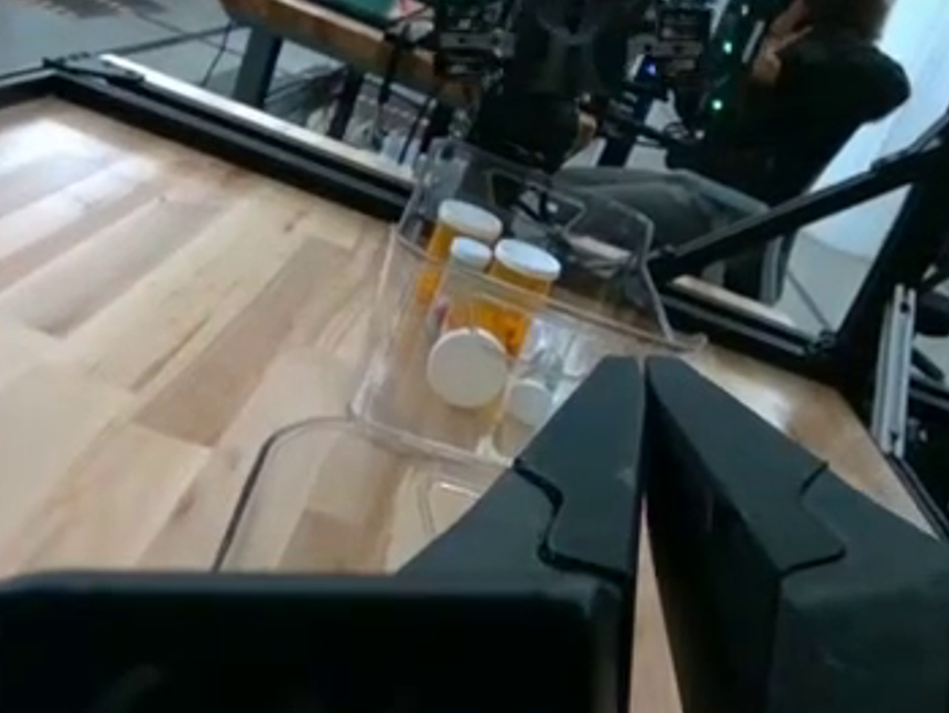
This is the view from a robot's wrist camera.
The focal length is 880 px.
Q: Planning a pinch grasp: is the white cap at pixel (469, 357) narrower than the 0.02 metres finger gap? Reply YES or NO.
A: NO
